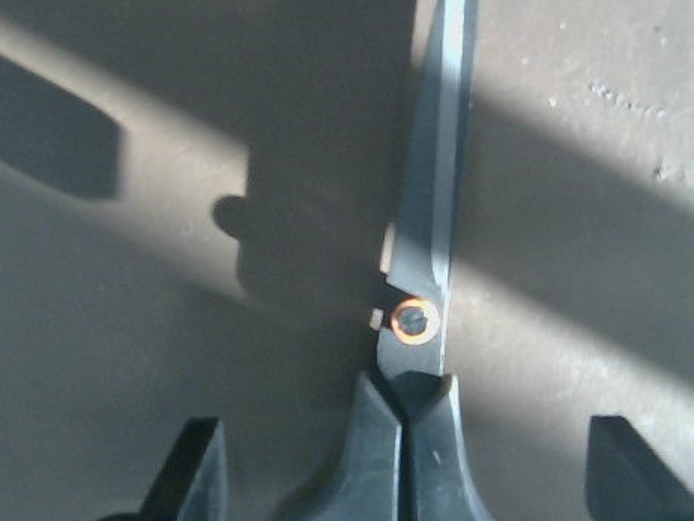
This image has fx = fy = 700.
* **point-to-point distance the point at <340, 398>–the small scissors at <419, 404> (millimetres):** 20
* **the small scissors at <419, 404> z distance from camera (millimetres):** 161
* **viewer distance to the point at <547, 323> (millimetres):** 161
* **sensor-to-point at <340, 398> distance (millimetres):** 169
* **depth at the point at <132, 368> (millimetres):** 171
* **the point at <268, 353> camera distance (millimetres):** 168
